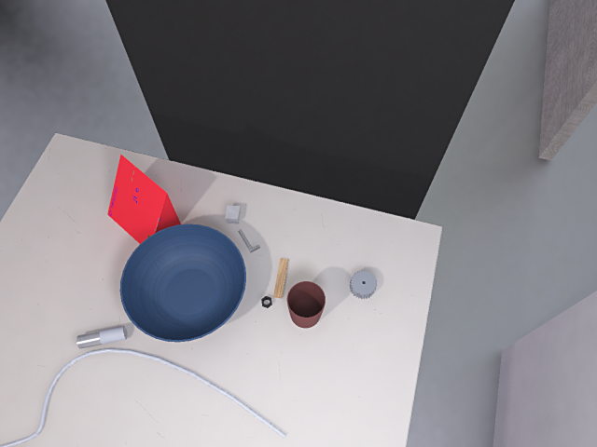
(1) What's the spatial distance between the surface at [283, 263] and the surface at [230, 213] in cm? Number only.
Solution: 12.6
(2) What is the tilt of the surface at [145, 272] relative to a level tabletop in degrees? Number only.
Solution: 48
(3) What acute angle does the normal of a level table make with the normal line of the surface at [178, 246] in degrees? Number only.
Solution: 48
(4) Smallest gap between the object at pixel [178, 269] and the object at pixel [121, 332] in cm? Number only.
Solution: 3.2
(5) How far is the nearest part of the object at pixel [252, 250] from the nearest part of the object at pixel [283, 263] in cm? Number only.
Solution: 3.9
